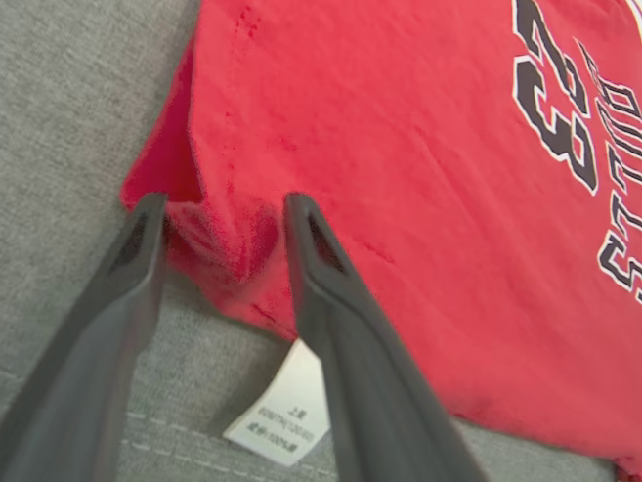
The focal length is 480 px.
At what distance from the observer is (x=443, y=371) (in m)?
0.17

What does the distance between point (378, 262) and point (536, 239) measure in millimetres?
98

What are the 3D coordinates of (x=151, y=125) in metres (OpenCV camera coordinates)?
(-0.039, -0.027, 0.105)

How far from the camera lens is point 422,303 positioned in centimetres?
16.4

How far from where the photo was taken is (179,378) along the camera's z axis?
0.12 meters

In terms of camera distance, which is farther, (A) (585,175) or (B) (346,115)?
(A) (585,175)

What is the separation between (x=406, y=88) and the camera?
171 millimetres

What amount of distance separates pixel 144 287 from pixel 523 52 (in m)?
0.22

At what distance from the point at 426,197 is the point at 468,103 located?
0.169 ft

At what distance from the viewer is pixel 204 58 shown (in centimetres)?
10.9

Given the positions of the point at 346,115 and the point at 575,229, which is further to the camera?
the point at 575,229

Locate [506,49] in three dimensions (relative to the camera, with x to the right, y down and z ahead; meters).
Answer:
(0.082, -0.086, 0.226)

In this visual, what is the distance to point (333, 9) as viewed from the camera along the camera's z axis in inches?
5.87

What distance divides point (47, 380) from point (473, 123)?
7.06 inches

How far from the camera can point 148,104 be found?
10.4 centimetres

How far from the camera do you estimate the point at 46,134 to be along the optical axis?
8.9 cm

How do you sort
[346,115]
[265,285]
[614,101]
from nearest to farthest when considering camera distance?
[265,285], [346,115], [614,101]

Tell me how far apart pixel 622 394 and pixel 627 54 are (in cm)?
23.4

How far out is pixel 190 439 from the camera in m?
0.12

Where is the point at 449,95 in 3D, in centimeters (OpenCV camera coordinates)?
(4.7, -5.5, 18.9)

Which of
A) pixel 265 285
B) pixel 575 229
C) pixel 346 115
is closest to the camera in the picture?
pixel 265 285

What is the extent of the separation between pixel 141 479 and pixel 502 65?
21.0cm

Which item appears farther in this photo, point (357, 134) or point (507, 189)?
point (507, 189)
